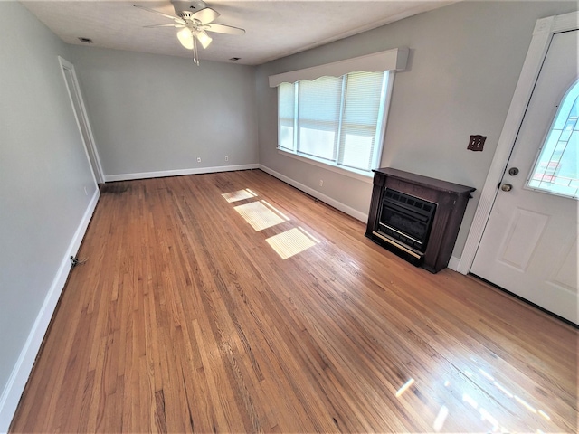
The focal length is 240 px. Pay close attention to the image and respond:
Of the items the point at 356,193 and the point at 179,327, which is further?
the point at 356,193

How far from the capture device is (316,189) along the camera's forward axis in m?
4.33

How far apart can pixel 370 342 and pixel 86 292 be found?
2.31 meters

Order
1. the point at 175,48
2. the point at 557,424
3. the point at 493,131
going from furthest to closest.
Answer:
the point at 175,48
the point at 493,131
the point at 557,424

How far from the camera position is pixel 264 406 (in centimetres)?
129

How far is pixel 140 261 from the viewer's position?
2480 millimetres

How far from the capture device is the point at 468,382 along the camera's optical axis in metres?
1.42

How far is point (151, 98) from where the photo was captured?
190 inches

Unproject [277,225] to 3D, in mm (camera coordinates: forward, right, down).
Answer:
(3316, -166, 117)

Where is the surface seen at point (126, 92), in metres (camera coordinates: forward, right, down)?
(4.62, -3.09, -2.35)

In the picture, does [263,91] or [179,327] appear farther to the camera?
[263,91]

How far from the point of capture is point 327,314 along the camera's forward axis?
1.88 meters

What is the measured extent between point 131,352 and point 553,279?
304cm

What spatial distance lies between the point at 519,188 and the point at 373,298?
144 cm

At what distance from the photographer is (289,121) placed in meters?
4.78

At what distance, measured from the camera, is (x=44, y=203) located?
2090 millimetres

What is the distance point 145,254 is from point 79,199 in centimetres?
139

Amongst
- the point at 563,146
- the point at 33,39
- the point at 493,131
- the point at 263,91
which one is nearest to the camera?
the point at 563,146

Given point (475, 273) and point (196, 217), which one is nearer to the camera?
point (475, 273)

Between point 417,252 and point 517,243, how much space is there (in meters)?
0.75

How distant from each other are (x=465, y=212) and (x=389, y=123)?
1259 mm

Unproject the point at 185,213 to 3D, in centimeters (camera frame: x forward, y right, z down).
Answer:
(362, -155, -5)

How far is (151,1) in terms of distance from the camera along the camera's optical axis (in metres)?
2.23
